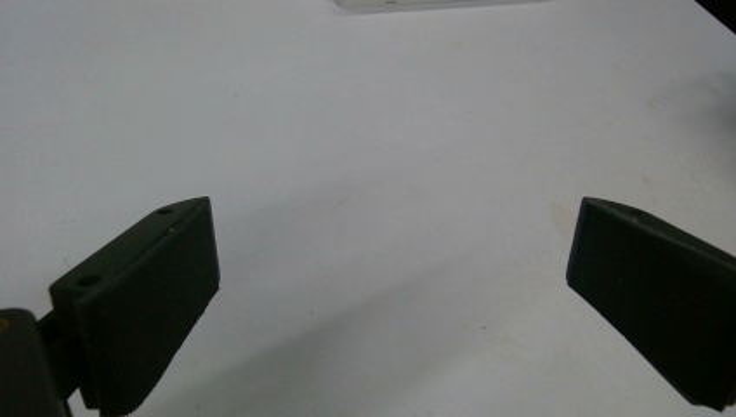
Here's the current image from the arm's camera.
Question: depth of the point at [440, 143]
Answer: That's 21.3 cm.

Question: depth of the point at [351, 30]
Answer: That's 24.1 cm.

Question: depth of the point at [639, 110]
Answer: That's 29.2 cm.

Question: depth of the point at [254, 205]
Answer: That's 16.6 cm.

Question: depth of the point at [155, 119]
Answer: That's 17.3 cm.

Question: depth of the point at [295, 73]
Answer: That's 20.9 cm.

